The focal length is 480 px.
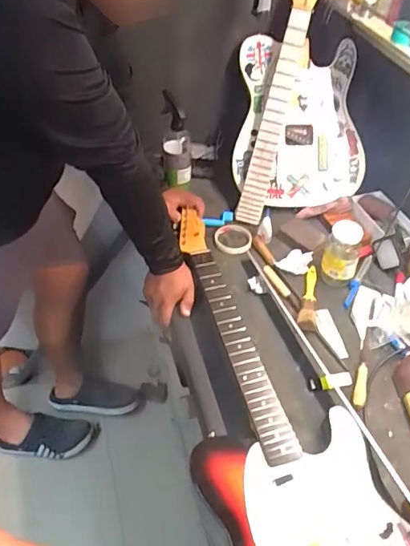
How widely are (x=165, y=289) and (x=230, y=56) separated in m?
0.573

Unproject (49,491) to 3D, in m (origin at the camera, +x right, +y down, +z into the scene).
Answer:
(-0.486, 0.687, 1.522)

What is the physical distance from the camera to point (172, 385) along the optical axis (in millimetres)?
1740

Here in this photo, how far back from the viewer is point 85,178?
3.818 ft

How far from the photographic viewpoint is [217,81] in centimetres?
118.8

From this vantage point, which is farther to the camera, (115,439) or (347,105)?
(115,439)

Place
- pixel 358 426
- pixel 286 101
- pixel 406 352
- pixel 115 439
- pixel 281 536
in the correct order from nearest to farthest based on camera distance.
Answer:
pixel 281 536 → pixel 358 426 → pixel 406 352 → pixel 286 101 → pixel 115 439

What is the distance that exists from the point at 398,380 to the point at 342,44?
773mm

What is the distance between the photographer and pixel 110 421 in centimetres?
160.2

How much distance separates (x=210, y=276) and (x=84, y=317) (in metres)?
0.767

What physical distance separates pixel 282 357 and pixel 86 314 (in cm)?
87.0

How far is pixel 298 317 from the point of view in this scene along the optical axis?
0.947 m

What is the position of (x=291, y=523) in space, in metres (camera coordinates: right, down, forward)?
(0.119, 0.344, 0.646)

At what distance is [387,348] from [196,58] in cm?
75.3

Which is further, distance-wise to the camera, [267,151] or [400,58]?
[267,151]

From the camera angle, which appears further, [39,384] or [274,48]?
[39,384]

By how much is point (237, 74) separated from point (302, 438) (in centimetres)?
85.5

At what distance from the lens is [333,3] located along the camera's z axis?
1061mm

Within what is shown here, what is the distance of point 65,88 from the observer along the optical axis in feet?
2.328

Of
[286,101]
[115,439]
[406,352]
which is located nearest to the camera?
[406,352]

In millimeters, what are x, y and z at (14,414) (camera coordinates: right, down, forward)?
(-591, 444, 1532)

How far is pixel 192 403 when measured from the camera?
1.604 m

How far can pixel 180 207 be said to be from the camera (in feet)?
3.711
